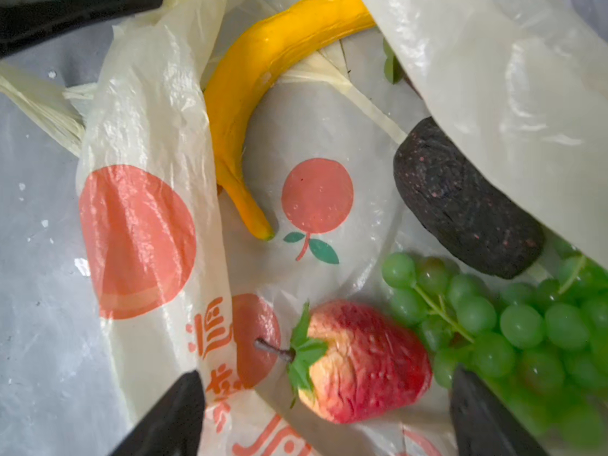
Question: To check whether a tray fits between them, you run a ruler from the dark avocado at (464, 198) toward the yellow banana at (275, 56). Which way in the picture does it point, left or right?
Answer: Left

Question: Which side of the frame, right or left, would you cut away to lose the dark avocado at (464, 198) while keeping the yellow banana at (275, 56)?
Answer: Right

